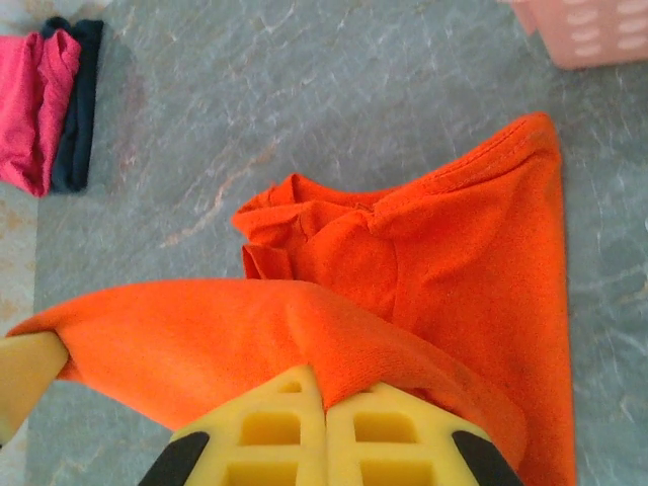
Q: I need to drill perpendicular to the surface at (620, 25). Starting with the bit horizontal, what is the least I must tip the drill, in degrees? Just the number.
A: 1
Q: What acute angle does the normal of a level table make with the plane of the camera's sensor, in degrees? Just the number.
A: 52
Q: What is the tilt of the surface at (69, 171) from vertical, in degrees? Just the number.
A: 20
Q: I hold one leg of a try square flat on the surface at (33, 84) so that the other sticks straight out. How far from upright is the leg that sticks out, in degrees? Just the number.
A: 80
